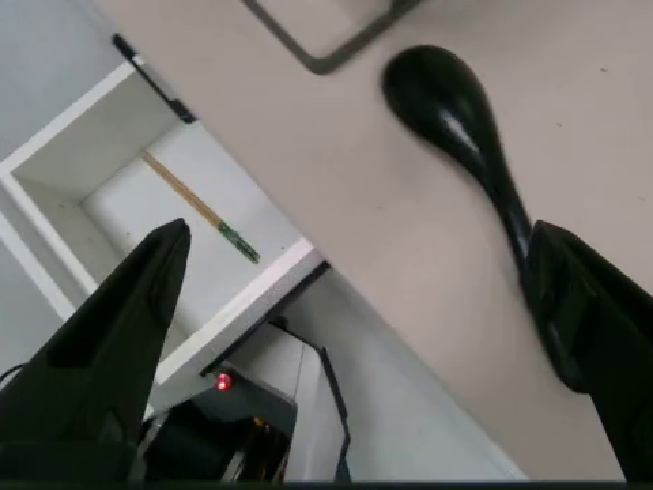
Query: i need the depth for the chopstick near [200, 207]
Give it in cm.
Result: It's roughly 62 centimetres from the lens.
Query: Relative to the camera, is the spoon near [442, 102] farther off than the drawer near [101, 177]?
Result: no
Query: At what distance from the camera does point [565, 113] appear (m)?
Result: It's 0.20 metres away.
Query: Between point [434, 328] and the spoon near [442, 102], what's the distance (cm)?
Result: 9 centimetres or so.
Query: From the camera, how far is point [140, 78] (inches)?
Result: Somewhere near 21 inches.
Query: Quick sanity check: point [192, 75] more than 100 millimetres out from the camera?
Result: yes
